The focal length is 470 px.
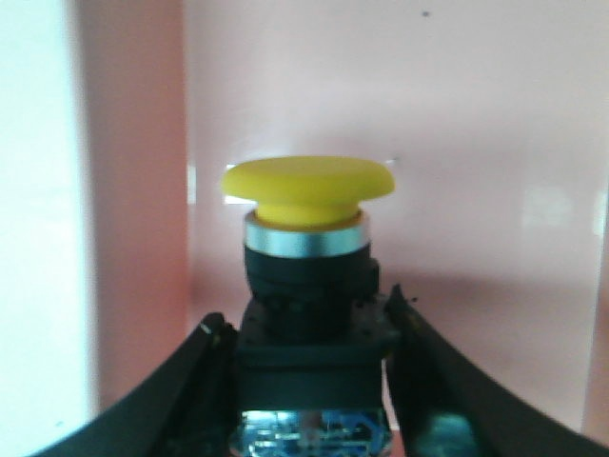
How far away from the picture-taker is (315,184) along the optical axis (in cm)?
9.1

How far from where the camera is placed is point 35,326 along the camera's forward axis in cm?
25.9

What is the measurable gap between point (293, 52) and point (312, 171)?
5.95 inches

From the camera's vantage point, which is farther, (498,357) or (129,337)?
(498,357)

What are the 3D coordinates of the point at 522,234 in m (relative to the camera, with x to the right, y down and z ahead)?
(0.114, 0.009, 0.243)

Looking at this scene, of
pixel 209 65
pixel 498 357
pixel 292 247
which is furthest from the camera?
pixel 498 357

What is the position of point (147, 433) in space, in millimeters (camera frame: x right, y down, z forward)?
(-22, 30, 66)

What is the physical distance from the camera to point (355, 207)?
0.325 ft

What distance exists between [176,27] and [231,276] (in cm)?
12.3

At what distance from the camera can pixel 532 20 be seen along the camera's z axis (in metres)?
0.230

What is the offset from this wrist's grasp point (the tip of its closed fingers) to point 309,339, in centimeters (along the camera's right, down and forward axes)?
(-0.1, -0.6, -1.7)

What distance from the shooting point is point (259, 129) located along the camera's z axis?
0.769ft

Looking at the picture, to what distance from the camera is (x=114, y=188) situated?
17.4 centimetres

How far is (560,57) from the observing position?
9.15 inches

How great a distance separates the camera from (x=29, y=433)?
265mm

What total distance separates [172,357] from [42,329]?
210 mm

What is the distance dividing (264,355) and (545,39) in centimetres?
21.8

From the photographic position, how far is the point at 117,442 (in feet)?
0.212

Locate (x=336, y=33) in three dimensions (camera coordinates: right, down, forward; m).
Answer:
(0.017, -0.090, 0.230)

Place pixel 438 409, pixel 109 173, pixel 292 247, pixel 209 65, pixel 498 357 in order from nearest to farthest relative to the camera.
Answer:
pixel 438 409
pixel 292 247
pixel 109 173
pixel 209 65
pixel 498 357

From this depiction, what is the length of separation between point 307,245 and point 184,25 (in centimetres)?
17.5

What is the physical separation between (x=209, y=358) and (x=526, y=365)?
21.6cm

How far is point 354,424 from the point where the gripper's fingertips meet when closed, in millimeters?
22

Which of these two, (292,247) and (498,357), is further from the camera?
(498,357)

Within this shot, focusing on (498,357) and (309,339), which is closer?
(309,339)

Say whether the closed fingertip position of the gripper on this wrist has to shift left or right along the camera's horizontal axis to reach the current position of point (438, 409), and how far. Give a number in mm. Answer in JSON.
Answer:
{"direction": "right", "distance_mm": 18}

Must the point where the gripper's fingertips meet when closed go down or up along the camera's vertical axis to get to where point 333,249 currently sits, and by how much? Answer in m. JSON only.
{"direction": "up", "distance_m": 0.025}
